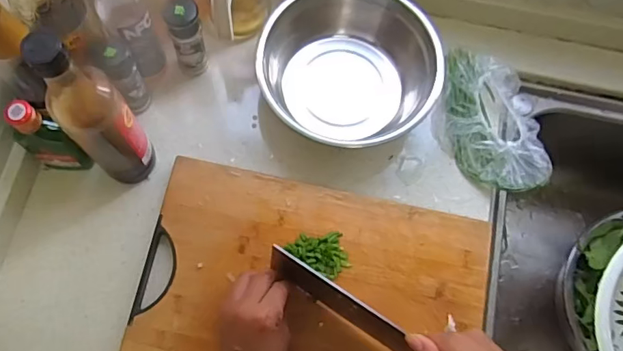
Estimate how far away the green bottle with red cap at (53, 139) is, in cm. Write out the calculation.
Endpoints: (13, 99), (84, 170)
Physical span ≈ 11.3 cm
Apparent span = sqrt((84 - 13)^2 + (170 - 99)^2) = 100 px
Focal length ≈ 490 px
Distance = focal length * physical span / apparent span = 490 * 11.3 / 100 = 55.4 cm
